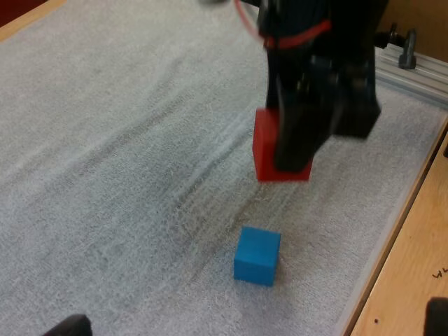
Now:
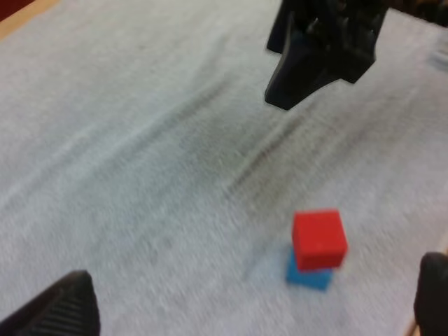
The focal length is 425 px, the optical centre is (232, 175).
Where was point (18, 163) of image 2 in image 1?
out of view
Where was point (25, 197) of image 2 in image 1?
out of view
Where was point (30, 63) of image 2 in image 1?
out of view
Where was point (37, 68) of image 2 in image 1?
out of view
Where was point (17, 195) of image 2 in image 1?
out of view
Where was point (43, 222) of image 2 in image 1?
out of view
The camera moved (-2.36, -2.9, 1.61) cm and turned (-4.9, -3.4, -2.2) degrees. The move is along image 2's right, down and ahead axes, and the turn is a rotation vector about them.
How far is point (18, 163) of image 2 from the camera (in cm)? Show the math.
Match in image 1: out of view, so can't triangulate
Depth by eye ≈ 43.5 cm
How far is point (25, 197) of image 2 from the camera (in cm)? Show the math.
Match in image 1: out of view, so can't triangulate
Depth by eye ≈ 40.9 cm
